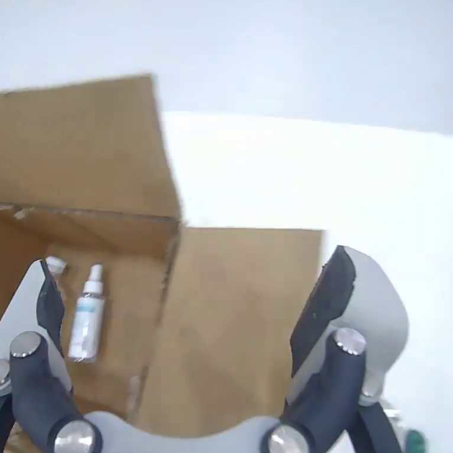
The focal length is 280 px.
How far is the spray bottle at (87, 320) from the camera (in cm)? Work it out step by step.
Physical span ≈ 14.0 cm
Edge pixels: (81, 361), (96, 264)
Apparent span = sqrt((96 - 81)^2 + (361 - 264)^2) = 98 px
Depth = focal length * physical span / apparent span = 280 * 14.0 / 98 = 40.0 cm
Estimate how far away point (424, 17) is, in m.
1.072
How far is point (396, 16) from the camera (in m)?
1.111
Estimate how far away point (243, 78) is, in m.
1.233
